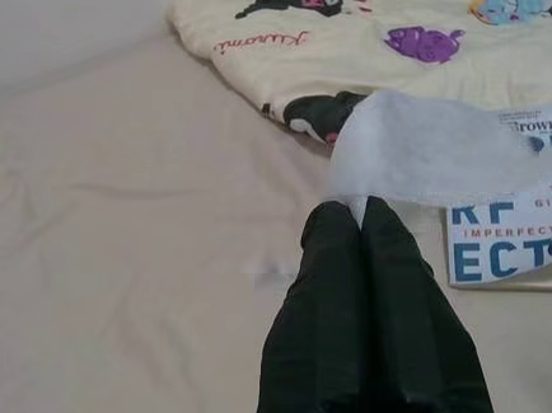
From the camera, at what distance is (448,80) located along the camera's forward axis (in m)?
0.605

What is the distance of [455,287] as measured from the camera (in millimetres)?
495

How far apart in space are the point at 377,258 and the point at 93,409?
44.5cm

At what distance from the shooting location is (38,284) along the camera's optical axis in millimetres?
565

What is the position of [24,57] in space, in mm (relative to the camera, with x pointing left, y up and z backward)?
(418, 248, -864)

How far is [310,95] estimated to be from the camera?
25.86 inches

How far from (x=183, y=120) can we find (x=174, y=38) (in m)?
0.261

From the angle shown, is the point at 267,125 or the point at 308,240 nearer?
the point at 308,240

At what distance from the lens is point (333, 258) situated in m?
0.080

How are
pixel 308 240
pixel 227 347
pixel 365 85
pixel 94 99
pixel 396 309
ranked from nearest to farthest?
pixel 396 309 < pixel 308 240 < pixel 227 347 < pixel 365 85 < pixel 94 99

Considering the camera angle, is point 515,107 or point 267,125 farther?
point 267,125

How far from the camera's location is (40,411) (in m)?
0.459

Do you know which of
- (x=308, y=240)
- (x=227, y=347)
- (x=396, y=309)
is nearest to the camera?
(x=396, y=309)

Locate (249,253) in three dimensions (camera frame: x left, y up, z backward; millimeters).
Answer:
(28, -49, -560)

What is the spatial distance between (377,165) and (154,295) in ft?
1.524

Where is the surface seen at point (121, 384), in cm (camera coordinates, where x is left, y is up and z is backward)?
(13.5, -15.5, -47.3)

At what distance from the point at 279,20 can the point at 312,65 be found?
16.3cm

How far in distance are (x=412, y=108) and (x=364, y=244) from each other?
4.4 cm

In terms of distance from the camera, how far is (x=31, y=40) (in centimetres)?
85.3

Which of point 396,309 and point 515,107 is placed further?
point 515,107

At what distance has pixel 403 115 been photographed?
114 millimetres

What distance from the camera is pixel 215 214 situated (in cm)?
60.6

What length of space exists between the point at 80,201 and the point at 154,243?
13.4cm
